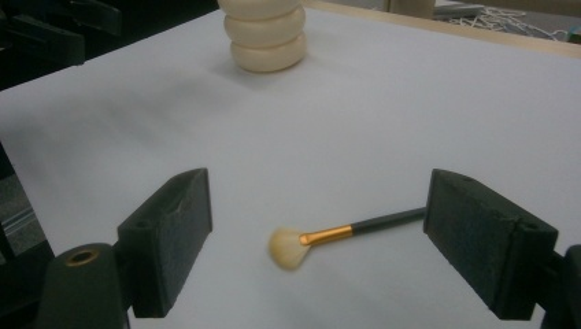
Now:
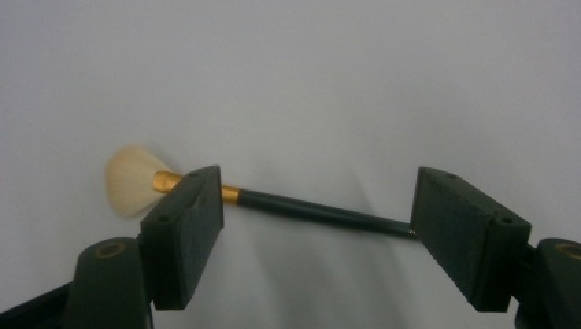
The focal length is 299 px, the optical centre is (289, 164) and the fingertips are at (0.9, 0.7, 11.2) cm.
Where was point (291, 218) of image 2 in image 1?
[387, 229]
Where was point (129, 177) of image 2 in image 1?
[284, 244]
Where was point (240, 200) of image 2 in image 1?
[353, 230]
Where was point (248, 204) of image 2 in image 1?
[359, 231]
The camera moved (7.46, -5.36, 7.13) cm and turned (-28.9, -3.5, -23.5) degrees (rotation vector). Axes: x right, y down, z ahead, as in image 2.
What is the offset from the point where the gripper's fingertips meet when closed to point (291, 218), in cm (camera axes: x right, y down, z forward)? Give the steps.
Same point in image 1: (387, 229)
Lens distortion: small
With the camera's turn undone = (387, 229) rotated by (28.9, 3.5, 23.5) degrees = (403, 118)
Parallax in x = 403 − 291 = 112 px
Pixels from centre = 403 − 289 = 114 px
Depth = (focal length × move right − pixels from centre × move ahead) / parallax = (299 × 7.46 − 114 × 7.13) / 112 = (2230.54 − 812.82) / 112 = 1417.72 / 112 = 12.7 cm
Right of the camera = (x − centre x) × depth / focal length = (291 − 289) × 12.7 / 299 = 0.1 cm
Down from the camera = (y − centre y) × depth / focal length = (218 − 164) × 12.7 / 299 = 2.3 cm
From the fingertips = (right, down, depth) − fingertips = (0.1, 2.3, 12.7) − (0.9, 0.7, 11.2) = (-0.8, 1.6, 1.5) cm
Would closing now pinch that exact spot? no
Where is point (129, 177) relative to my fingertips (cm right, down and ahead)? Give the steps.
Same point in image 1: (284, 244)
Lens distortion: small
With the camera's turn undone = (284, 244) rotated by (28.9, 3.5, 23.5) degrees = (302, 89)
Parallax in x = 302 − 129 = 173 px
Pixels from centre = 302 − 289 = 13 px
Depth = (focal length × move right − pixels from centre × move ahead) / parallax = (299 × 7.46 − 13 × 7.13) / 173 = (2230.54 − 92.69) / 173 = 2137.85 / 173 = 12.4 cm
Right of the camera = (x − centre x) × depth / focal length = (129 − 289) × 12.4 / 299 = -6.6 cm
Down from the camera = (y − centre y) × depth / focal length = (177 − 164) × 12.4 / 299 = 0.5 cm
From the fingertips = (right, down, depth) − fingertips = (-6.6, 0.5, 12.4) − (0.9, 0.7, 11.2) = (-7.5, -0.2, 1.2) cm
Would closing now pinch that exact spot? no
